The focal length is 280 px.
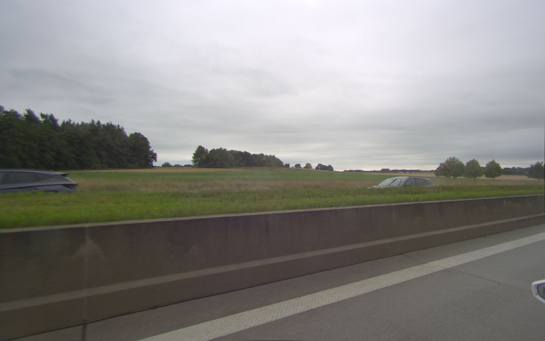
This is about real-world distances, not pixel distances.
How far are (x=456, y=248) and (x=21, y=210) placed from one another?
7.36m

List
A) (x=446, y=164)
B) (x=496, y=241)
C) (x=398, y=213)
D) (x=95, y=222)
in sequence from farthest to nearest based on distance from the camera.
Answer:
(x=446, y=164), (x=496, y=241), (x=398, y=213), (x=95, y=222)

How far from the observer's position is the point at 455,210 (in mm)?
6715

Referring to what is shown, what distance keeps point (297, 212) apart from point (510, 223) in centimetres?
758

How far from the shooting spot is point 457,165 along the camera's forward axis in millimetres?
68281

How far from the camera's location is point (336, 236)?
4.63 meters

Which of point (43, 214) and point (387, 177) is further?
point (387, 177)

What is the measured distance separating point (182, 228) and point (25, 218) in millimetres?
1559

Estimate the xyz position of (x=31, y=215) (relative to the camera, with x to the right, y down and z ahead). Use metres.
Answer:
(-2.75, 0.47, 3.17)

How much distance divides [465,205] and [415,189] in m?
2.35

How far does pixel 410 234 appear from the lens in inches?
223

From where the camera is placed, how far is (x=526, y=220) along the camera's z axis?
28.4ft

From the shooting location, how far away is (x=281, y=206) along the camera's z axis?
4.47m

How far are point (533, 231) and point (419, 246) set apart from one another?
4381 mm

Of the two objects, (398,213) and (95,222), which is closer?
(95,222)

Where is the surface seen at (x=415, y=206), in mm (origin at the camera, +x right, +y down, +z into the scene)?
(2973, 684, 5896)

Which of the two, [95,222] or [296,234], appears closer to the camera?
[95,222]

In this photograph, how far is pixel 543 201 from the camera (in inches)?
395

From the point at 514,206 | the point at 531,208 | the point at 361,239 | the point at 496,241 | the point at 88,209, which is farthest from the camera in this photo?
the point at 531,208

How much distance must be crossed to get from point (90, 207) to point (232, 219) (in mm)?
2054

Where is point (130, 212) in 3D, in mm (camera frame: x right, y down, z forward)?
(-1843, 494, 3587)

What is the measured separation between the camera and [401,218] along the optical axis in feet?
18.5

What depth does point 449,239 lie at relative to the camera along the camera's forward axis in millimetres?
6267
